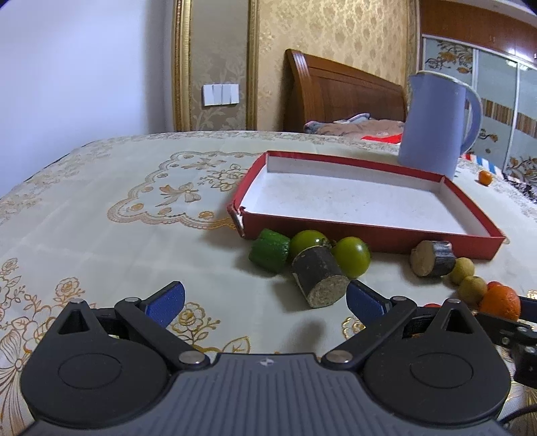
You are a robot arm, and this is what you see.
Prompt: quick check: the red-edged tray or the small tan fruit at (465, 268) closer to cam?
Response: the small tan fruit

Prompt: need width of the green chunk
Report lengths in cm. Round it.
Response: 3 centimeters

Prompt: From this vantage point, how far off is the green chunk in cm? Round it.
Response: 20 centimeters

